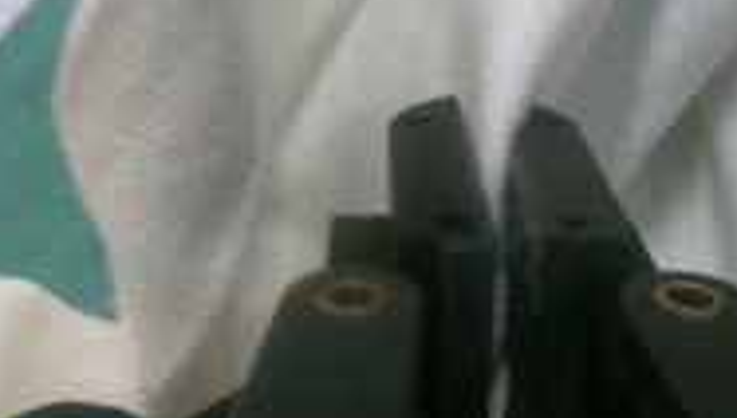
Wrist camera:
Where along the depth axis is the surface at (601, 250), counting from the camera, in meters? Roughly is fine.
About 0.08 meters

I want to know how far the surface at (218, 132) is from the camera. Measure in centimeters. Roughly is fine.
About 10 centimeters

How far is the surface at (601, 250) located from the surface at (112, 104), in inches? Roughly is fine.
About 2 inches

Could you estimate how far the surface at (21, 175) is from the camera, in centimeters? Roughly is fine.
About 19 centimeters

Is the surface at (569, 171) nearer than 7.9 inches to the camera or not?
Yes

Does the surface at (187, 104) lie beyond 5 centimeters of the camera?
Yes

